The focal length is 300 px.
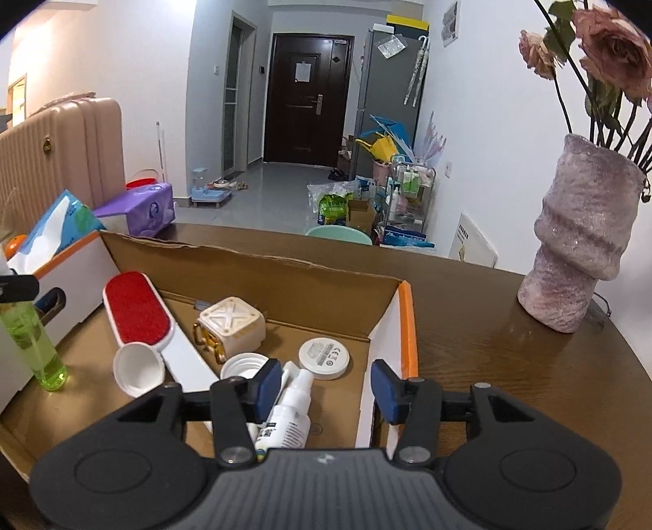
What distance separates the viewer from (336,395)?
219 millimetres

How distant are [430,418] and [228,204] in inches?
114.86

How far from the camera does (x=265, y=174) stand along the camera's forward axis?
12.098 feet

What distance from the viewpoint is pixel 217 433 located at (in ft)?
0.208

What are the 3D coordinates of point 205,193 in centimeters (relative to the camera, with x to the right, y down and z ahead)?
(-113.3, -93.1, 254.6)

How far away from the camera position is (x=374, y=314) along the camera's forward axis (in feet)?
0.824

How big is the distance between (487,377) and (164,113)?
286.4 centimetres

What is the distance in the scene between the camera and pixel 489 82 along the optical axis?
92.1 centimetres

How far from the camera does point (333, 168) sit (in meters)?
4.337

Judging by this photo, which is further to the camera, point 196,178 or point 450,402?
point 196,178

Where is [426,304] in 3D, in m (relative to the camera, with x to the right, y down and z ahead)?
(0.113, 0.012, 0.334)

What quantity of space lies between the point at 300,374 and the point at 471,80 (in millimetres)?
1620

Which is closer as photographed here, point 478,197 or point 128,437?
point 128,437

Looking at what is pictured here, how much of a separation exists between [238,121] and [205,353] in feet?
13.024

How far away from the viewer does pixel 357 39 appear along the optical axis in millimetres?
3150

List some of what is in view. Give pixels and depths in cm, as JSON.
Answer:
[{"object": "red lint brush", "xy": [137, 312], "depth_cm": 22.5}, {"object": "white scoop", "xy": [137, 373], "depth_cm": 18.6}, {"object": "white round disc", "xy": [324, 358], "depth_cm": 23.8}, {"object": "cream cube", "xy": [232, 326], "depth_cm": 22.2}, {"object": "white cap", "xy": [245, 366], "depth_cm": 21.2}]

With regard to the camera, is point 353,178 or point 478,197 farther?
point 353,178

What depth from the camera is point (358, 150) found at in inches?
103.07
